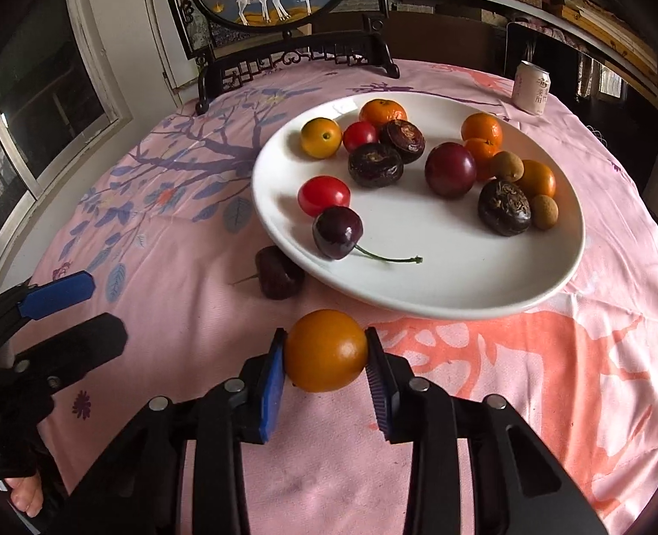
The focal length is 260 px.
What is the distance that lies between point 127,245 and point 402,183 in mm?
256

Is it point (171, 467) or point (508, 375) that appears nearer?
point (171, 467)

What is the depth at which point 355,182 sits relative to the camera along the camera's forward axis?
19.3cm

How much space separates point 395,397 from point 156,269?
19.3 centimetres

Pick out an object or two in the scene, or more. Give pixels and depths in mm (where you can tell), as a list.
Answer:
- cherry (278, 279): 141 mm
- cloth (560, 396)
- orange (326, 350): 100 mm

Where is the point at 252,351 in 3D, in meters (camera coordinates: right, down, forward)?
(-0.042, 0.046, 0.135)

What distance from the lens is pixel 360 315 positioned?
0.140m

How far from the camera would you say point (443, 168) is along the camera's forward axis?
156 mm

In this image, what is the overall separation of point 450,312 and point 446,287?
0.129 feet

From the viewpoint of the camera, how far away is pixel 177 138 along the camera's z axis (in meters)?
0.343

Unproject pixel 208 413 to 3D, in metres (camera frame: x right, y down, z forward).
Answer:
(-0.035, 0.042, 0.062)

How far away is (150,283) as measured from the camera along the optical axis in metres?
0.170

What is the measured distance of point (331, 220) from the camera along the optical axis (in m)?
0.138

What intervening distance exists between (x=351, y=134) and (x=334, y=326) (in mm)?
158

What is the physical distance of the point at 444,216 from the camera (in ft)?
0.542

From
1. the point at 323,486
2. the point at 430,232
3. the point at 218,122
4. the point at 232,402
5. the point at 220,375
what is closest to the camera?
the point at 232,402

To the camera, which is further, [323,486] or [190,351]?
[190,351]

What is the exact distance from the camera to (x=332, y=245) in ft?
0.445
